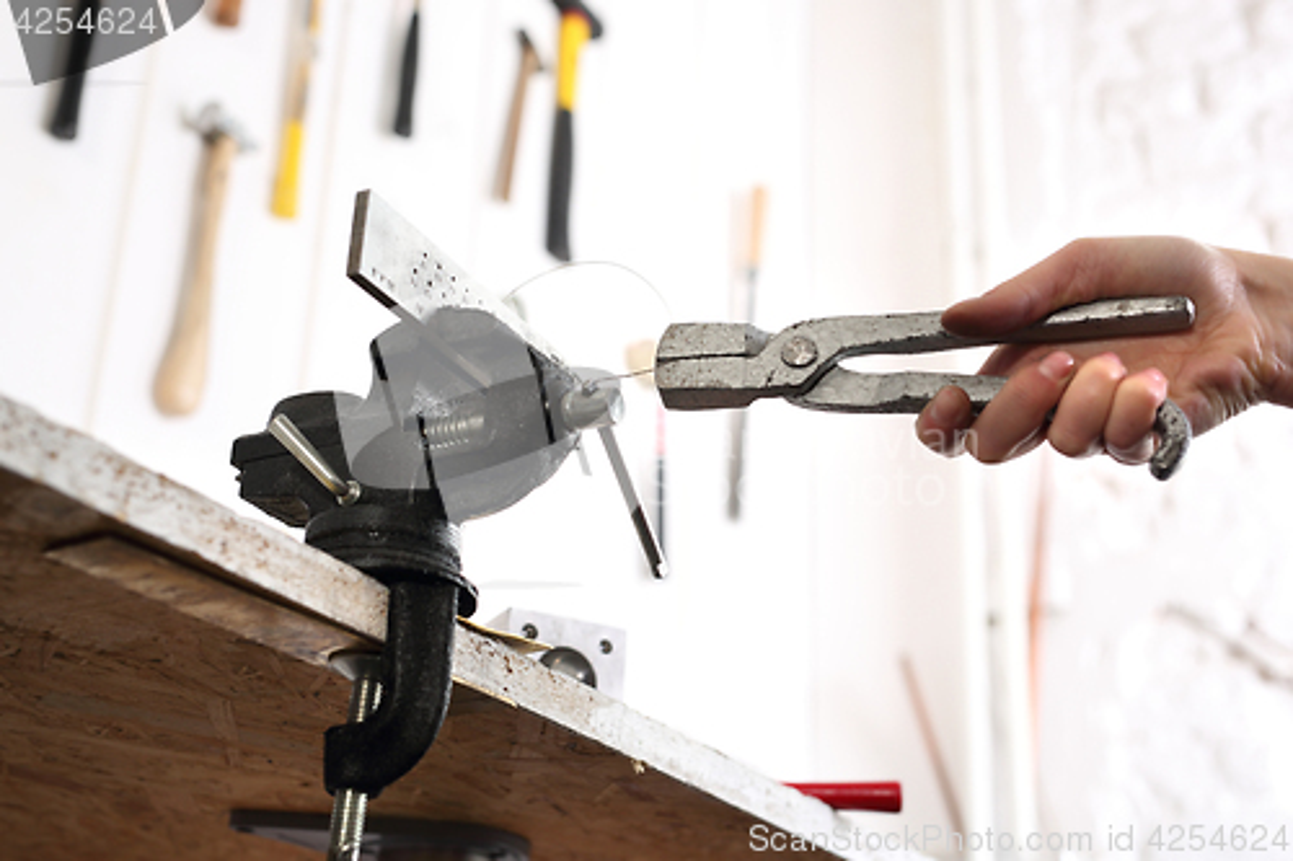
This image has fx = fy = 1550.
Determine whether the pliers is narrower than 6 cm. yes
Do you think the pliers or the hammer at (x=203, y=270) is closer to the camera? Answer in a sentence. The nearer to the camera, of the pliers and the hammer at (x=203, y=270), is the pliers.
Whats the length of the pliers
Answer in a sentence. The true length of the pliers, not its pixel size, is 26.3 cm.
What's the length of the vector from the hammer at (x=203, y=270) to the red plastic handle at (x=857, y=795)? Answer in a sentence. distance from the hammer at (x=203, y=270) to the red plastic handle at (x=857, y=795) is roughly 60.2 cm
